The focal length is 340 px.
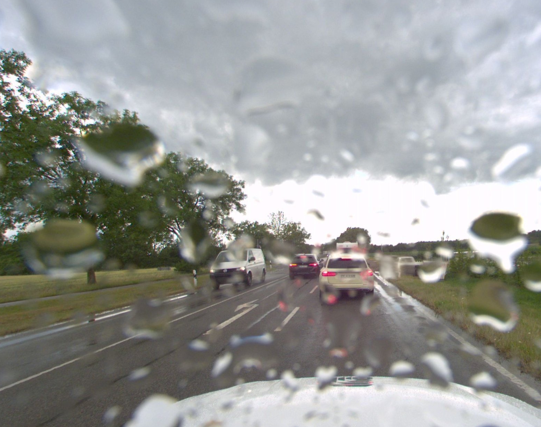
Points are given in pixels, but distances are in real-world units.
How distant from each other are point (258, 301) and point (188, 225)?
93.0 feet

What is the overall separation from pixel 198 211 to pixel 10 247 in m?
67.2

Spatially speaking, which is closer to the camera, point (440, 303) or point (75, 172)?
point (440, 303)

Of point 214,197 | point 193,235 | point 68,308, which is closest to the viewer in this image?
point 68,308

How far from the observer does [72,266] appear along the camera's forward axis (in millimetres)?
84497

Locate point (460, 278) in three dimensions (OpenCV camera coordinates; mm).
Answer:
(10926, 3628, 17281)

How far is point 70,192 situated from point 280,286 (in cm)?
1361

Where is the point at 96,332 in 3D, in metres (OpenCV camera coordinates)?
(-3.63, 2.57, 7.95)

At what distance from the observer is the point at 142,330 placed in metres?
7.74

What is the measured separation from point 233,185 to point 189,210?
6.38 metres

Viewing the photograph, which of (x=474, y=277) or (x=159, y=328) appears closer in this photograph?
(x=159, y=328)

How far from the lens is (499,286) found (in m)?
12.8

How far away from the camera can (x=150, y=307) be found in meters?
11.8

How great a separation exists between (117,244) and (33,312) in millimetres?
79442

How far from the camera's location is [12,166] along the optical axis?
15.9 metres

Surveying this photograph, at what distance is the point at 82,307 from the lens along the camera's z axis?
1399cm

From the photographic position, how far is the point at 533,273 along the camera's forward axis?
35.9ft

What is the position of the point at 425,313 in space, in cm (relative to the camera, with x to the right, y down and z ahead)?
(373, 236, 735)

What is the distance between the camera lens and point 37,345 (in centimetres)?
718

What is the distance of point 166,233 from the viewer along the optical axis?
33033 millimetres

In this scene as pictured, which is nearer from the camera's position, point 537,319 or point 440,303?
point 537,319

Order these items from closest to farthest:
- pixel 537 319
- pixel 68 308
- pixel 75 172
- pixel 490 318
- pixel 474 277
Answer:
pixel 490 318 → pixel 537 319 → pixel 68 308 → pixel 474 277 → pixel 75 172

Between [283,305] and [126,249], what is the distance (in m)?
80.7
